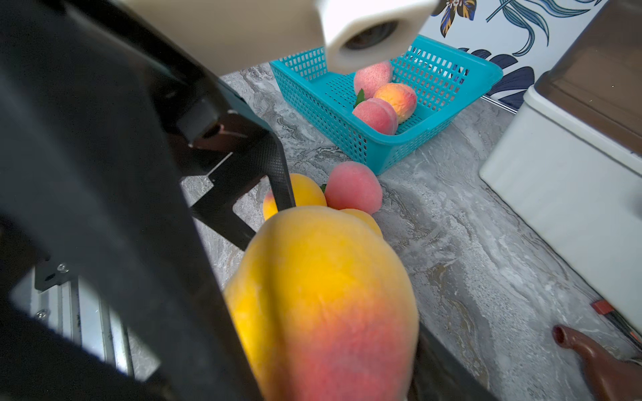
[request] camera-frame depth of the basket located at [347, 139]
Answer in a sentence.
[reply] The basket located at [347, 139] is at a depth of 35.3 centimetres.
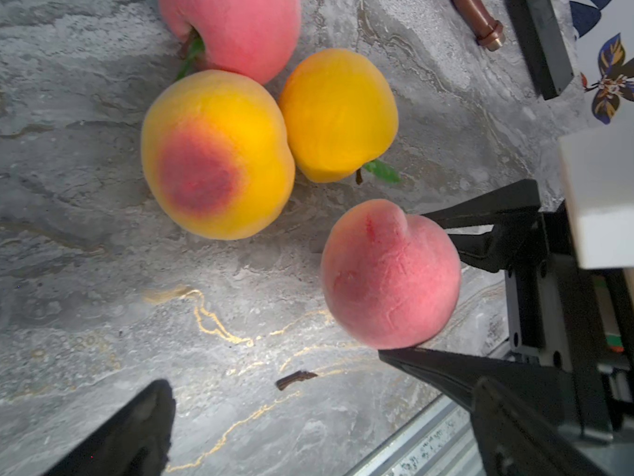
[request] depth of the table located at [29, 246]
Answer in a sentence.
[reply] The table located at [29, 246] is at a depth of 16.0 centimetres.
